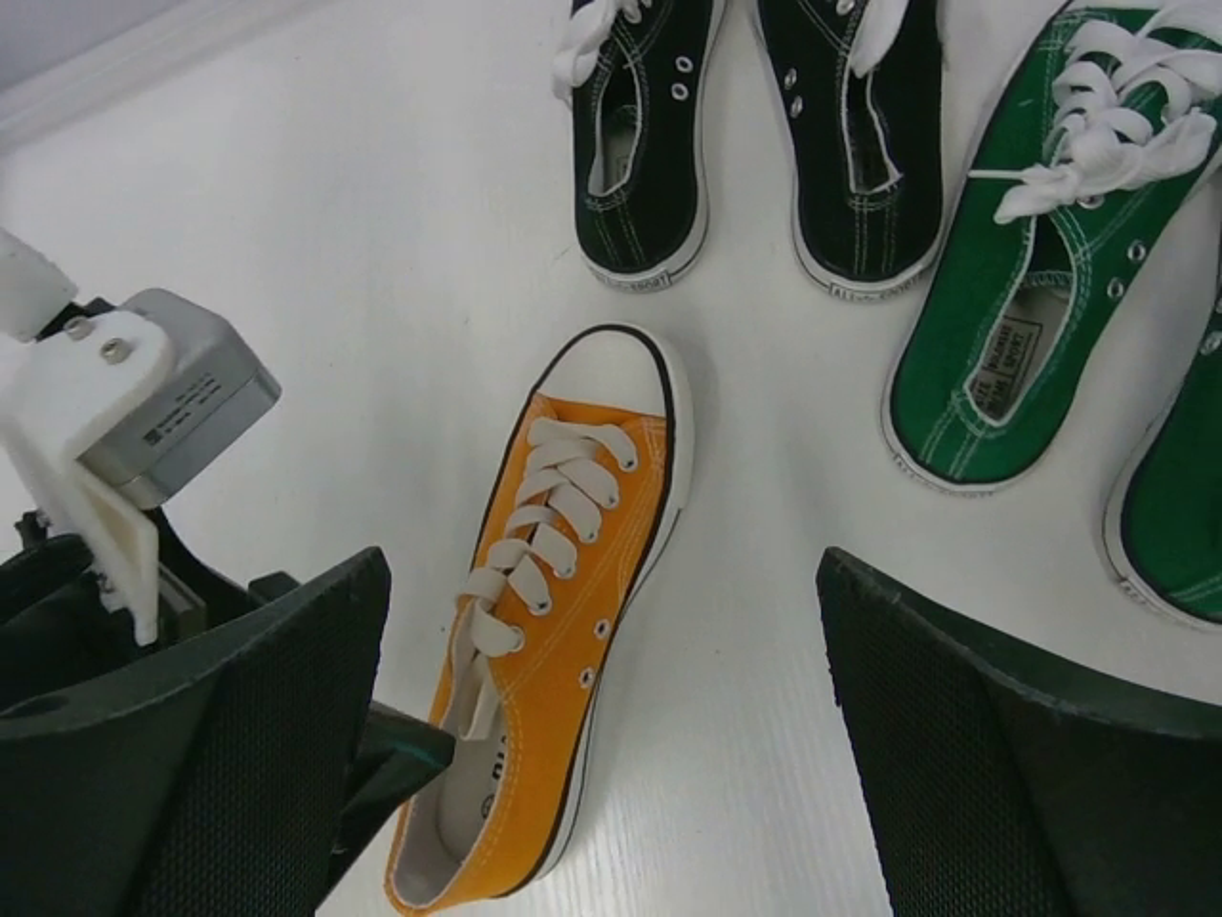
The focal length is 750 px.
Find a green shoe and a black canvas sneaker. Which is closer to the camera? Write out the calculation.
Green shoe: at (1100, 142), depth ≈ 23.4 cm
Black canvas sneaker: at (854, 62), depth ≈ 29.5 cm
Depths: 23.4 < 29.5
Closer: green shoe
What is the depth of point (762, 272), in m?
0.356
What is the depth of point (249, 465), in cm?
42.0
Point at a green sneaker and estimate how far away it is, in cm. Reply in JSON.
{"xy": [1159, 520], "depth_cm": 25.0}
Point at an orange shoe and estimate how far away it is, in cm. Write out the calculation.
Location: (587, 501)
Opposite edges: (458, 600), (605, 649)
Size in pixels = √((605 - 458)² + (649 - 600)²) = 155 px
Actual size ≈ 6.0 cm
Depth = focal length · actual size / size in pixels = 750 · 6.0 / 155 = 29.0 cm
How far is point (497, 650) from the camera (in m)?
0.271
